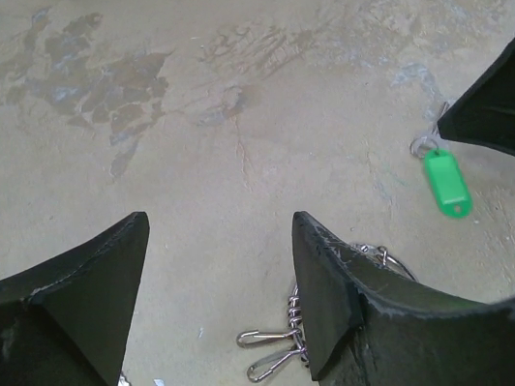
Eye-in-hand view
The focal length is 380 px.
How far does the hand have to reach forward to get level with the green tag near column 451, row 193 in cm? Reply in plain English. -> Looking down the gripper's axis, the fingertips are behind the green tag near column 451, row 193 by 6.8 cm.
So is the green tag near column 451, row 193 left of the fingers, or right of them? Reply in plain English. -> The green tag near column 451, row 193 is positioned to the gripper's right.
